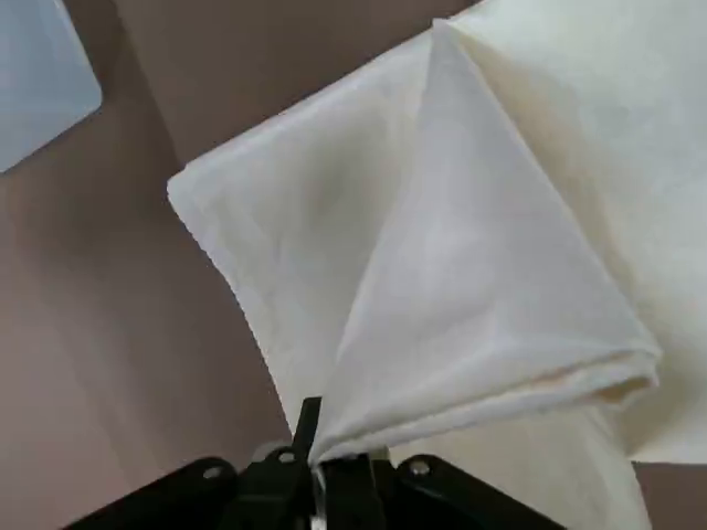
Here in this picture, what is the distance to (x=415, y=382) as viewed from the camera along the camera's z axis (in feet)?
0.426

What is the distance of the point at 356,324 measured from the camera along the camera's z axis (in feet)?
0.495

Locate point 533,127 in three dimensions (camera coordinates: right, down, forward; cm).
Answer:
(8.3, -6.5, 19.9)

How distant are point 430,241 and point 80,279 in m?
0.336

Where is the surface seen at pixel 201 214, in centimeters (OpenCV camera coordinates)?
(-9.8, -3.3, 27.2)

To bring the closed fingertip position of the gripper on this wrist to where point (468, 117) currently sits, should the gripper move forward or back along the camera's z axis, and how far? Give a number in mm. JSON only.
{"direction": "forward", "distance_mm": 23}

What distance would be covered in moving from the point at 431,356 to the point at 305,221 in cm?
14.4

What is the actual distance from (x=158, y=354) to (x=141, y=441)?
0.105 metres

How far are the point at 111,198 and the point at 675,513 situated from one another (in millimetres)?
418

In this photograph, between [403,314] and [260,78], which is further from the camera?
[260,78]

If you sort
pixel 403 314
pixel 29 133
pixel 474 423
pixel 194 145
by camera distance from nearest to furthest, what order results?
pixel 474 423
pixel 403 314
pixel 194 145
pixel 29 133

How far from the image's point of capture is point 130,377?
0.377 metres

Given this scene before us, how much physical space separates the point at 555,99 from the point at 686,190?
0.069 metres

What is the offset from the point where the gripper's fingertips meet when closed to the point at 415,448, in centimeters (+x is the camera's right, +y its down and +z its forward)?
(3.6, 2.7, 3.6)

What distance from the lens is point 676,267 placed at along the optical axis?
0.194 meters

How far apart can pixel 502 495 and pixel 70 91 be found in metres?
0.370

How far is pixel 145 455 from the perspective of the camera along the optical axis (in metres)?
0.401

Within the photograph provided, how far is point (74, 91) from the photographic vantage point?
1.012 feet

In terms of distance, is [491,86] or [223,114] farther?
[223,114]

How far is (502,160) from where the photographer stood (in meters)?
0.170

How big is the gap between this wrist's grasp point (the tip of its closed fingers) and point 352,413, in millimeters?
36

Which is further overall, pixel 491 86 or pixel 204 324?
pixel 204 324

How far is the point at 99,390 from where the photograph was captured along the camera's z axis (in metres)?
0.400

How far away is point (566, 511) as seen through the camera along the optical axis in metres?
0.215

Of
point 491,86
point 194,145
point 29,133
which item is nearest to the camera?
point 491,86

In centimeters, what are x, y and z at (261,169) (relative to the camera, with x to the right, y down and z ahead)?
(-5.6, -5.9, 25.6)

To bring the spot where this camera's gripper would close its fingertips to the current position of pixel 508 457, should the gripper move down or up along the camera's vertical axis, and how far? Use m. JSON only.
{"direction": "down", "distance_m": 0.039}
